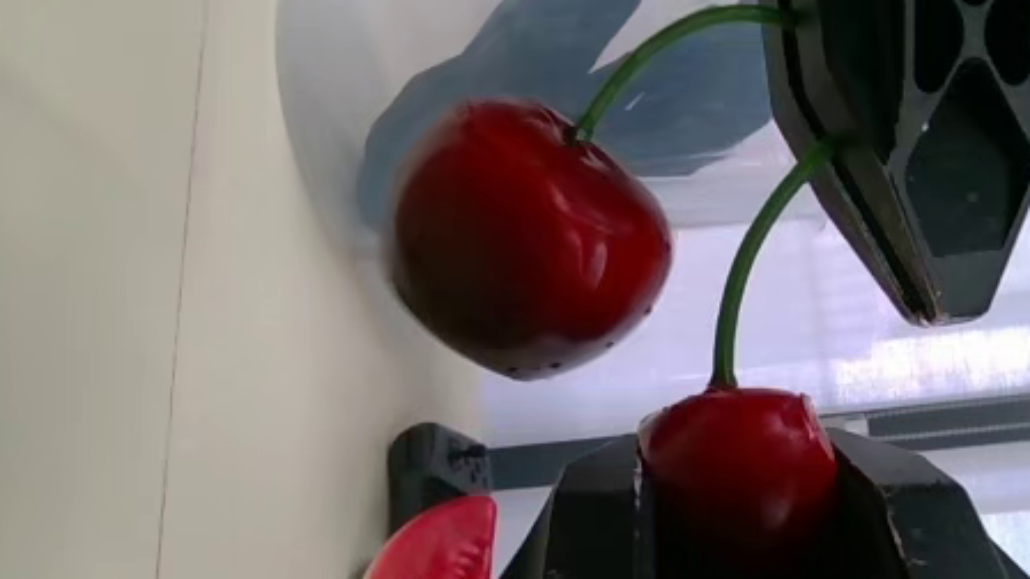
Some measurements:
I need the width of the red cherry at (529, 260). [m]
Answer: It's about 0.031 meters across.
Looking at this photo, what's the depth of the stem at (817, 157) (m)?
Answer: That's 0.099 meters.
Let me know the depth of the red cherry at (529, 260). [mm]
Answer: About 94 millimeters from the camera.
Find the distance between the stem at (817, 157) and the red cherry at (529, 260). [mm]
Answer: My estimate is 34 millimeters.
